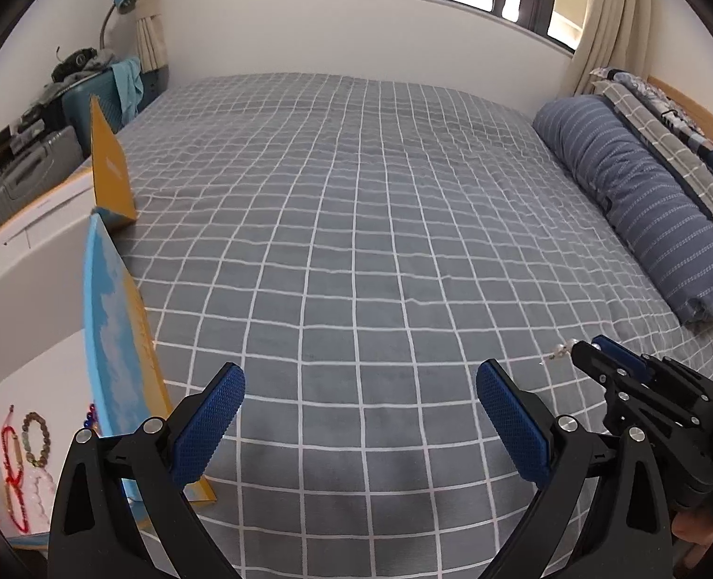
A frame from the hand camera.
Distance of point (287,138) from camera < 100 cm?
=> yes
